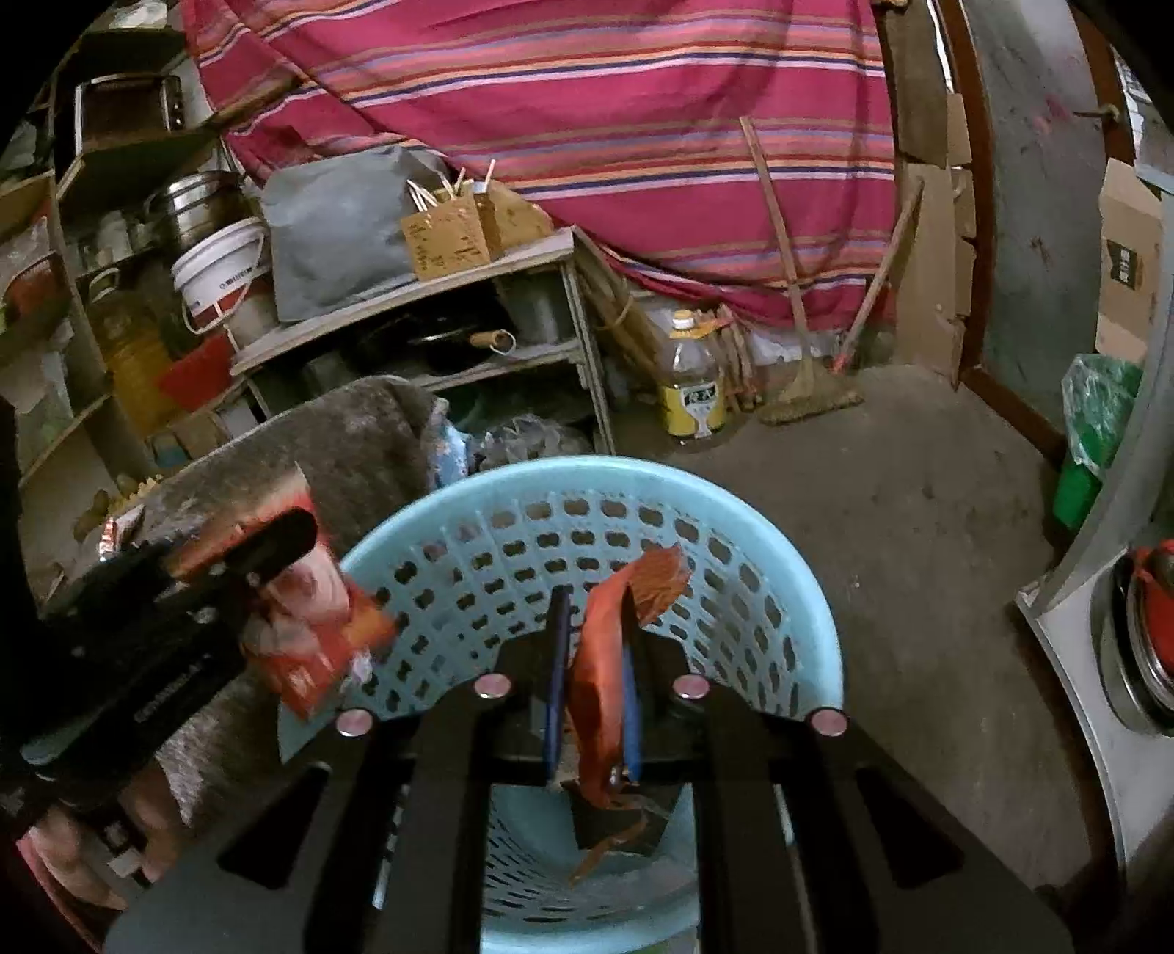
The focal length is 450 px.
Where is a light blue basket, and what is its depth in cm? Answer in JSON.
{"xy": [470, 561], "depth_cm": 28.1}
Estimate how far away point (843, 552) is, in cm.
76.7
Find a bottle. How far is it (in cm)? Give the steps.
Position in the image: (690, 395)
Edge pixels: (662, 379), (719, 374)
Apparent size = sqrt((719 - 662)^2 + (379 - 374)^2) = 57 px
Physical size: about 13.5 cm
Distance = focal length * physical size / apparent size = 450 * 13.5 / 57 = 106.6 cm
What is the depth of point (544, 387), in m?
1.075
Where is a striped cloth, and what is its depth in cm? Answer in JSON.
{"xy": [605, 107], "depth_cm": 80.0}
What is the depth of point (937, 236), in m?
0.921
